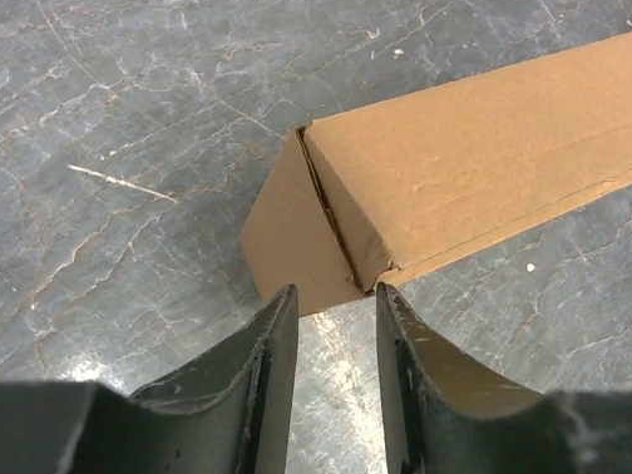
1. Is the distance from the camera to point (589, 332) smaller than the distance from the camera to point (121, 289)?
no
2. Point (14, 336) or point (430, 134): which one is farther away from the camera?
point (14, 336)
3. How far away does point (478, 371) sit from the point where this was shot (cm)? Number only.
8.1
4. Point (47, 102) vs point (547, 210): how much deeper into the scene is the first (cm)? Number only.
15.0
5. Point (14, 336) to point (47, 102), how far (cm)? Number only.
14.3
